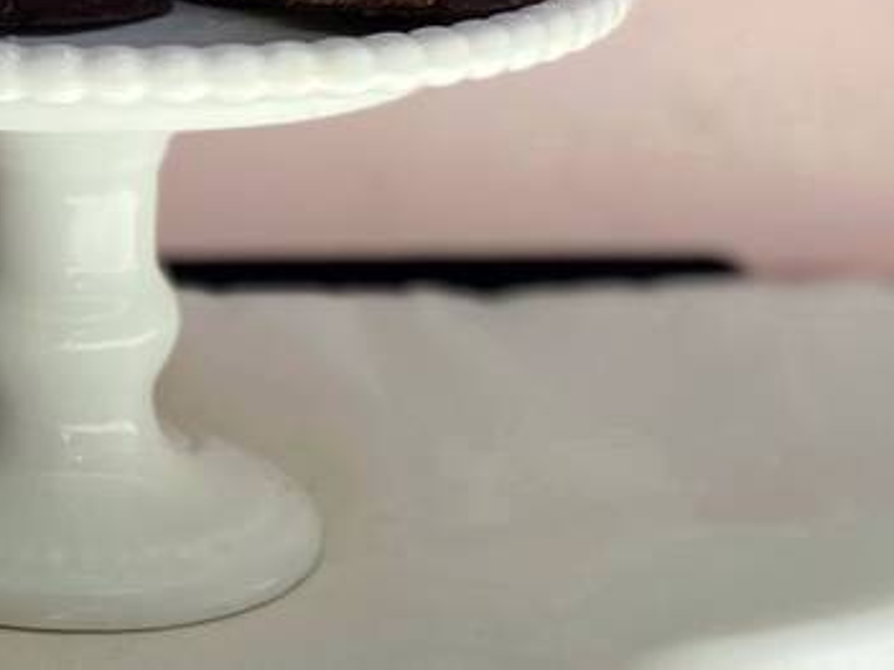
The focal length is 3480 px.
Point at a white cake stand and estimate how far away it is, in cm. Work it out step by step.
Location: (75, 271)
Edge pixels: (67, 42), (82, 622)
Apparent span = √((82 − 67)² + (622 − 42)²) = 580 px
Real span ≈ 8.0 cm
Distance = focal length × real span ÷ apparent span = 3480 × 8.0 ÷ 580 = 48.0 cm
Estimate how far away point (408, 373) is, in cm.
55.2
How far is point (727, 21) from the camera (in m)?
0.578
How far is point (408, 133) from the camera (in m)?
0.584
